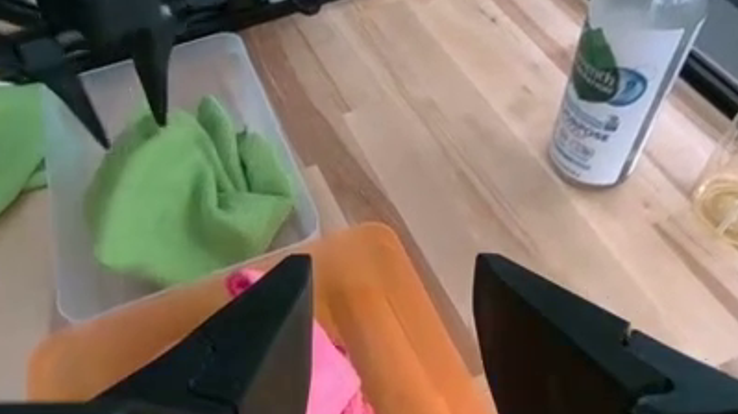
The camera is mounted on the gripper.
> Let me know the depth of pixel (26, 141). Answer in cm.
55 centimeters
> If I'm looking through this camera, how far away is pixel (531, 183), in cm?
53 centimeters
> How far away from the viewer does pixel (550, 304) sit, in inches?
3 inches
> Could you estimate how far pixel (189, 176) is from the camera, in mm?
426 millimeters
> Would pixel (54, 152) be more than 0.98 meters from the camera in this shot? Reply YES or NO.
NO
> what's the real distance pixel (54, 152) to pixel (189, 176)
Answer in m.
0.22 meters
